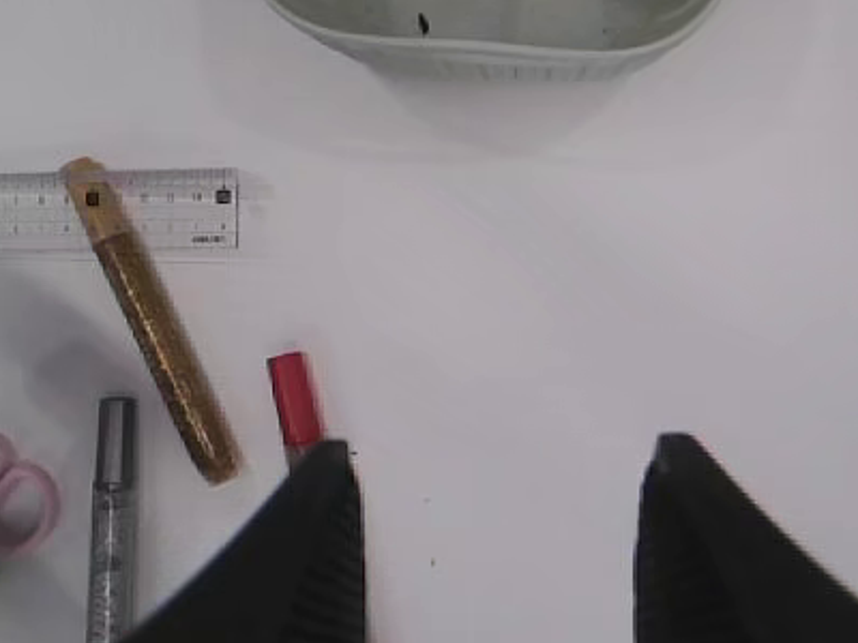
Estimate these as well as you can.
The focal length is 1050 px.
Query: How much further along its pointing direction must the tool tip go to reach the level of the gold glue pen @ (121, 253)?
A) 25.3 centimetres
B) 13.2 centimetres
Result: A) 25.3 centimetres
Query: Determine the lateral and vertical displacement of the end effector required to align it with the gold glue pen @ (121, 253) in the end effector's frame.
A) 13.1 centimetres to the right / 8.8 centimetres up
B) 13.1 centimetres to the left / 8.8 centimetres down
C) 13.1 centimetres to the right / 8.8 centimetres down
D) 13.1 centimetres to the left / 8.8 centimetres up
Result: B) 13.1 centimetres to the left / 8.8 centimetres down
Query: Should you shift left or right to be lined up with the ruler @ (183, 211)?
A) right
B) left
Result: B) left
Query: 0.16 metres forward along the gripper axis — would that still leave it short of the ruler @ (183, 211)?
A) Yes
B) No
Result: A) Yes
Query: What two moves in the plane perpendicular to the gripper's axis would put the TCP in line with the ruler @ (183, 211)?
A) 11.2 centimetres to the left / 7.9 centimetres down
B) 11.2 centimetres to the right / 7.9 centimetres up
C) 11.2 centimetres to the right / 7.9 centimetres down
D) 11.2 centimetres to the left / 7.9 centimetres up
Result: A) 11.2 centimetres to the left / 7.9 centimetres down
